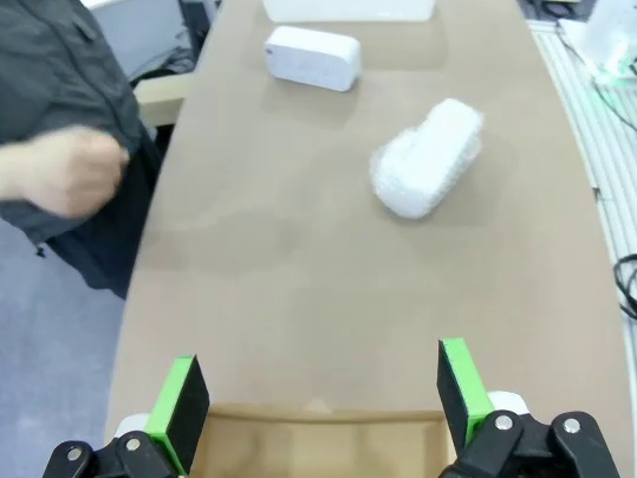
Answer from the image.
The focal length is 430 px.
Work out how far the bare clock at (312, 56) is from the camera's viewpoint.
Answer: 0.569 meters
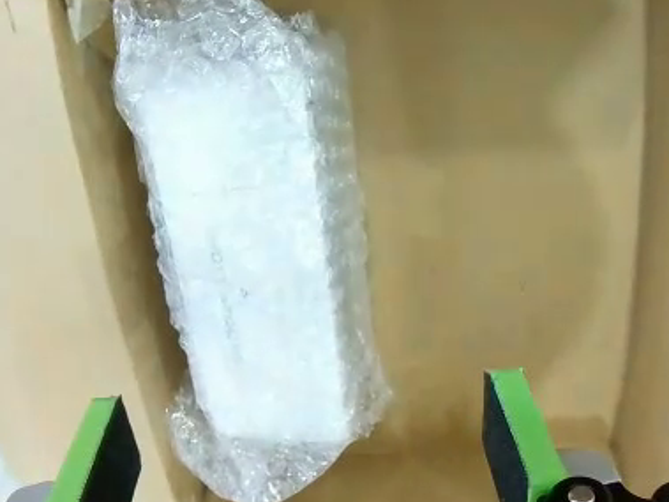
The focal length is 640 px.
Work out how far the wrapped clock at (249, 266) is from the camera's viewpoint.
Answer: 0.186 meters
